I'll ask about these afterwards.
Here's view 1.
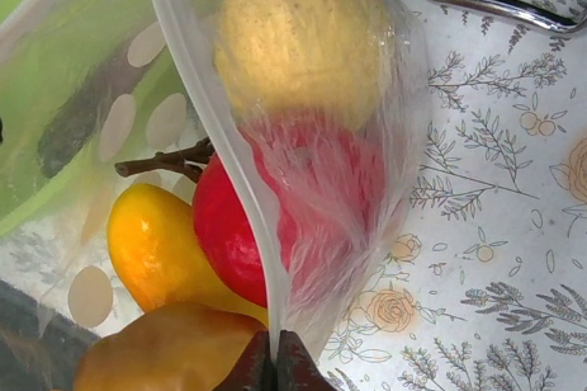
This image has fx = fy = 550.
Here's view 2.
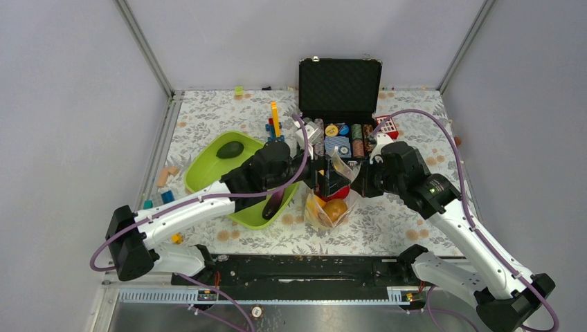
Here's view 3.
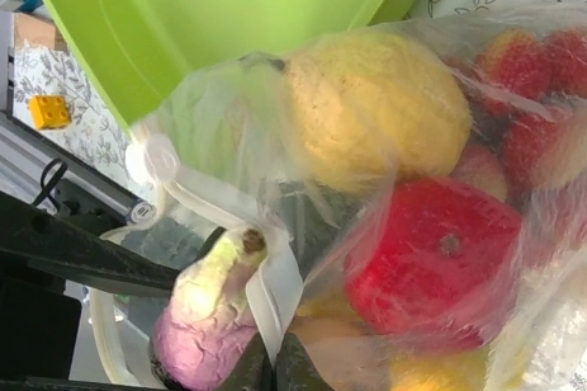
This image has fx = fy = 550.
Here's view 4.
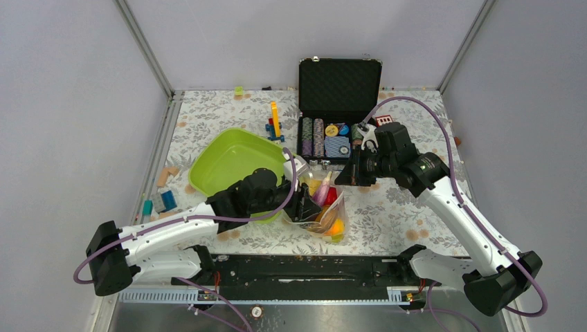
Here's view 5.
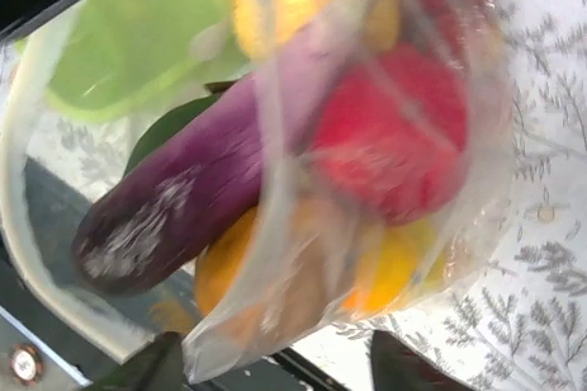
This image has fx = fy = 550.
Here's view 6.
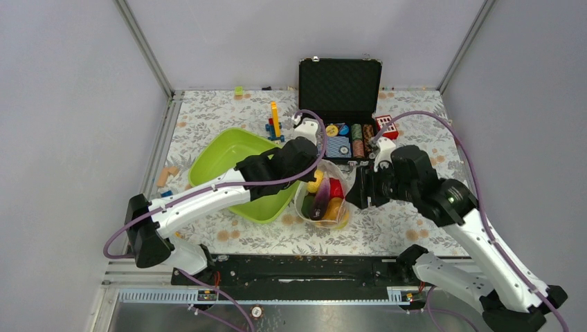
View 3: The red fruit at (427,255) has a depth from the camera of 7.2 inches.
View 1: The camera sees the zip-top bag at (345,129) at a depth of 7.8 inches.
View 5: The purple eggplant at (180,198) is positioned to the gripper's left.
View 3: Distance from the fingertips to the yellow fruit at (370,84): 3.9 inches.
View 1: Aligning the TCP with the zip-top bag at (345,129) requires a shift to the right.
